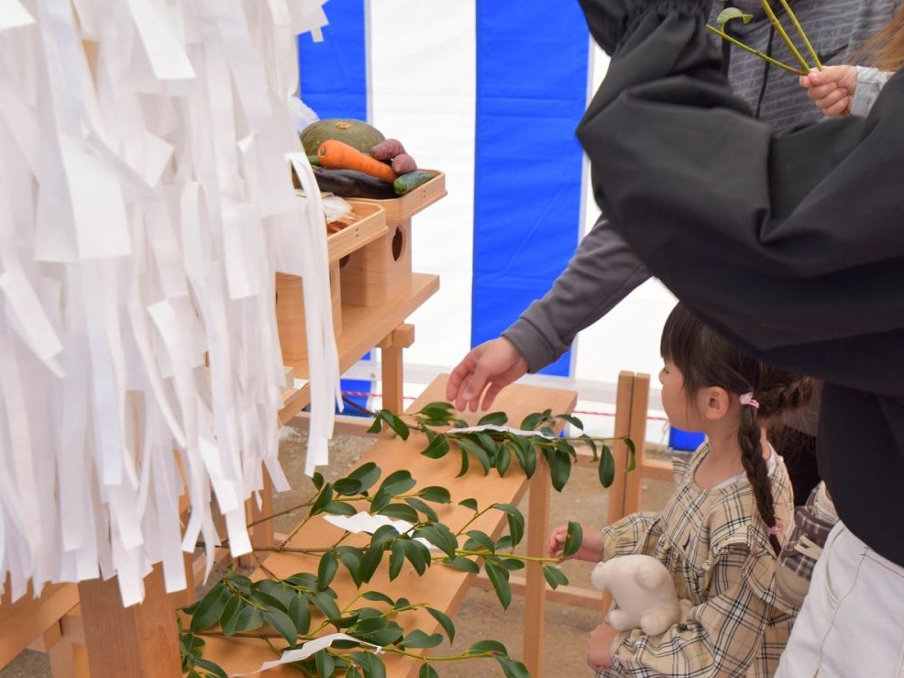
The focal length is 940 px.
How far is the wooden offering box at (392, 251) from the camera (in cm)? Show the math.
Edges: (421, 170), (363, 306)
Physical size ≈ 21.7 cm
Size in pixels = √((421 - 363)² + (306 - 170)²) = 148 px
Depth = focal length · physical size / size in pixels = 940 · 21.7 / 148 = 137.8 cm
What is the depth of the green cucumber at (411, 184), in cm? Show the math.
Edges: (394, 191), (433, 173)
Physical size ≈ 6.2 cm
Size in pixels = √((433 - 394)² + (191 - 173)²) = 43 px
Depth = focal length · physical size / size in pixels = 940 · 6.2 / 43 = 135.5 cm
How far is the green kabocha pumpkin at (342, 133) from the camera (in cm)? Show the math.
Edges: (300, 137), (384, 135)
Physical size ≈ 12.2 cm
Size in pixels = √((384 - 300)² + (137 - 135)²) = 84 px
Depth = focal length · physical size / size in pixels = 940 · 12.2 / 84 = 136.5 cm
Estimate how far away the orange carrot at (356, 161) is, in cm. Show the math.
Edges: (317, 152), (394, 170)
Physical size ≈ 10.9 cm
Size in pixels = √((394 - 317)² + (170 - 152)²) = 79 px
Depth = focal length · physical size / size in pixels = 940 · 10.9 / 79 = 129.7 cm
